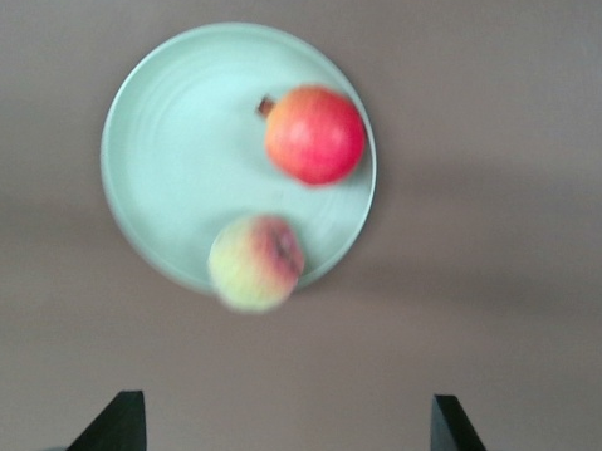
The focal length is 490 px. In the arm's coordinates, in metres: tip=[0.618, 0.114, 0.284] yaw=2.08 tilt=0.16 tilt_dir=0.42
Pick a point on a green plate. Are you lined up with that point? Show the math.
Green plate: pixel (186, 167)
Where the gripper would land: (313, 209)
Offset right in the picture: about -0.108 m
Offset up in the picture: about 0.038 m
Picture right, in the arm's axes = (cos(yaw), sin(yaw)) = (cos(2.08), sin(2.08)) = (-0.487, 0.873)
Picture up, in the arm's axes = (-sin(yaw), cos(yaw)) = (-0.873, -0.487)
Move = offset right * picture right + offset up * picture up = -0.108 * (-0.487, 0.873) + 0.038 * (-0.873, -0.487) = (0.019, -0.113) m
Goal = tip + move = (0.618, 0.114) + (0.019, -0.113) = (0.637, 0.001) m
Distance to move = sqrt(0.019^2 + (-0.113)^2) = 0.115 m
Lined up (within 0.02 m)? 0.115 >= 0.02, so no
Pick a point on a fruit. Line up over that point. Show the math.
Fruit: pixel (255, 261)
Where the gripper would land: (313, 209)
Offset right in the picture: about -0.044 m
Offset up in the picture: about -0.028 m
Picture right, in the arm's axes = (cos(yaw), sin(yaw)) = (cos(2.08), sin(2.08)) = (-0.487, 0.873)
Picture up, in the arm's axes = (-sin(yaw), cos(yaw)) = (-0.873, -0.487)
Move = offset right * picture right + offset up * picture up = -0.044 * (-0.487, 0.873) + (-0.028) * (-0.873, -0.487) = (0.046, -0.025) m
Goal = tip + move = (0.618, 0.114) + (0.046, -0.025) = (0.664, 0.089) m
Distance to move = sqrt(0.046^2 + (-0.025)^2) = 0.052 m
Lined up to begin with (within 0.02 m)? 0.052 >= 0.02, so no
